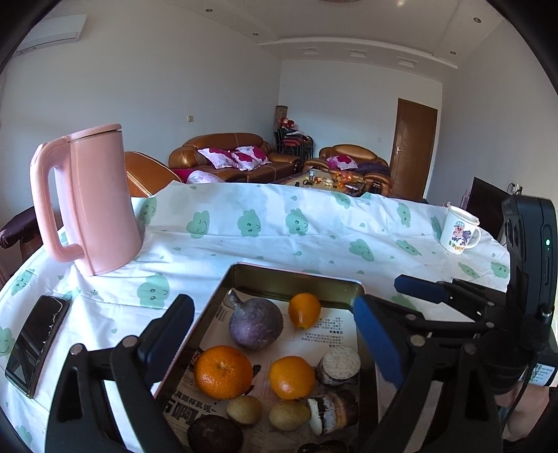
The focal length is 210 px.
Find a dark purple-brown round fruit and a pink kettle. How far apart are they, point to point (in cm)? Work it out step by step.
Dark purple-brown round fruit: at (256, 320), depth: about 16.8 cm
Pink kettle: at (103, 236), depth: about 24.0 cm
Difference across the image: about 24.5 cm
Depth difference = 24.0 - 16.8 = 7.2 cm
Distance = sqrt(difference across the image^2 + depth difference^2) = sqrt(24.5^2 + 7.2^2) = 25.5 cm
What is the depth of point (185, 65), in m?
1.93
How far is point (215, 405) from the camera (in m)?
0.13
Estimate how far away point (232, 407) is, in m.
0.12
